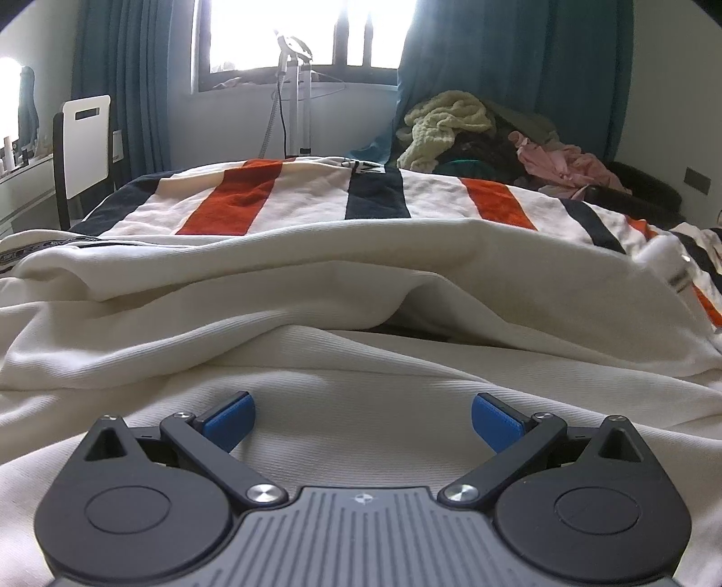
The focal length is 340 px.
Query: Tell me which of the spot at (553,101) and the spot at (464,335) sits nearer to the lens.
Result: the spot at (464,335)
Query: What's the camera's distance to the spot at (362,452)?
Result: ~14.3 centimetres
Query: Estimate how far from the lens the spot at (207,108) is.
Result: ~132.3 centimetres
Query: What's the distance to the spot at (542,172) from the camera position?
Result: ~111.6 centimetres
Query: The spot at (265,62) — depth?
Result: ~132.8 centimetres
